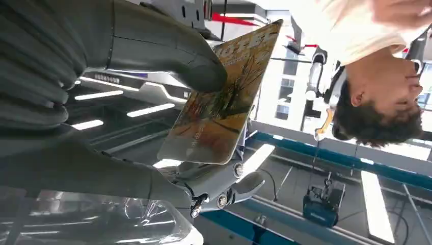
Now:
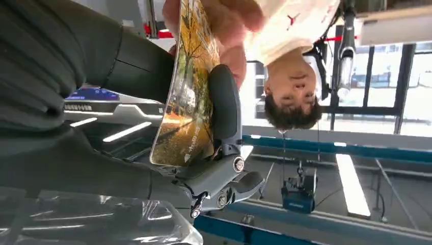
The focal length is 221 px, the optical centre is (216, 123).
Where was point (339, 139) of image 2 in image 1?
[368, 156]
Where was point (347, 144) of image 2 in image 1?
[375, 163]
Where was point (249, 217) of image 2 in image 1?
[263, 218]
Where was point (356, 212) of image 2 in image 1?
[378, 235]
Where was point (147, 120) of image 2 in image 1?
[171, 102]
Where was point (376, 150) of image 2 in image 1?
[406, 175]
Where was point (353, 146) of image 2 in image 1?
[380, 165]
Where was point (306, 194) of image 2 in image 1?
[330, 207]
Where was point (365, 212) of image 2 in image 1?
[389, 238]
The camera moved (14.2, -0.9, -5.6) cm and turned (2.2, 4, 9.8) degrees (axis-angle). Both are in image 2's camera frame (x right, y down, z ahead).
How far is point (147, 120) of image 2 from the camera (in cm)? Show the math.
Same point in image 1: (171, 102)
Lens distortion: small
With the camera's turn undone = (171, 102) rotated by (-2.2, -4, -9.8) degrees = (153, 120)
Disparity in x = 153 - 147 = 6 px, too small to triangulate
Depth ≈ 476.4 cm
